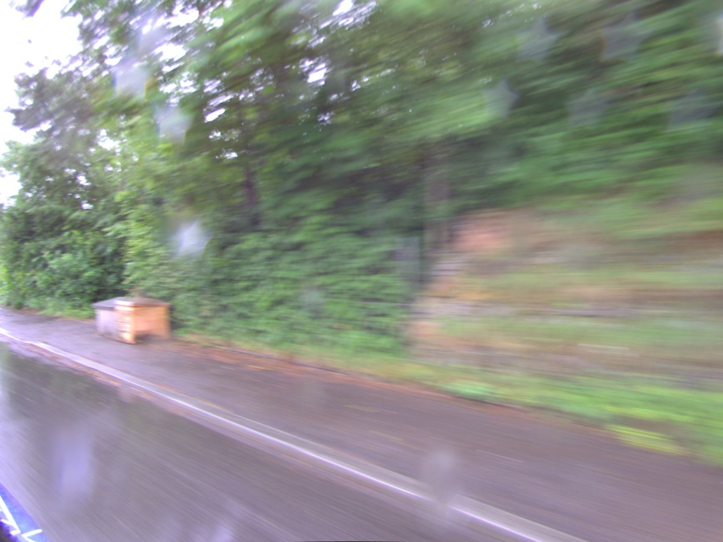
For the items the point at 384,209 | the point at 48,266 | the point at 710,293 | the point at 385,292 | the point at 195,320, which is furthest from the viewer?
the point at 48,266

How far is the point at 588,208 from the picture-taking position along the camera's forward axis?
496 centimetres

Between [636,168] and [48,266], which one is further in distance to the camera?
[48,266]

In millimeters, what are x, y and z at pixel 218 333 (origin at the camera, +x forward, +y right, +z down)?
(8784, -2794, 1185)

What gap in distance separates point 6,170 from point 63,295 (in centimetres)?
463

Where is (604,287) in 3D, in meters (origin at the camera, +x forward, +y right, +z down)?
(4.35, 2.32, 0.15)

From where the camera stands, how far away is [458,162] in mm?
5749

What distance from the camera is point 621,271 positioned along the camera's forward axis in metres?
4.38

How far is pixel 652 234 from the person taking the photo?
4324 millimetres

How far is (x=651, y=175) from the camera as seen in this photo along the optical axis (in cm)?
466

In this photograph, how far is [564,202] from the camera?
513cm

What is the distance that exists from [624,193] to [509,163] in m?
1.51

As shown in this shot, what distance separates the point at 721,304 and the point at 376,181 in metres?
4.52

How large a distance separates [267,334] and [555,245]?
190 inches

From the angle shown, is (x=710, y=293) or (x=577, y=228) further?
(x=577, y=228)

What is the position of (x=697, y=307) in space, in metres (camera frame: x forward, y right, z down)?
(3.68, 2.70, 0.29)

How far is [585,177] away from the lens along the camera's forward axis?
5150 millimetres

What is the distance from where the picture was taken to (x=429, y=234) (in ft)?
20.6

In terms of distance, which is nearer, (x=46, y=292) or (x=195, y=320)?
(x=195, y=320)

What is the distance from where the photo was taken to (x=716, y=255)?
3.99 metres

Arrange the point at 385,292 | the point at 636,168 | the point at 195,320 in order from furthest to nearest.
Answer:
1. the point at 195,320
2. the point at 385,292
3. the point at 636,168

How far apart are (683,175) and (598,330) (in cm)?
162

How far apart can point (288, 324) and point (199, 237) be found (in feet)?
9.79
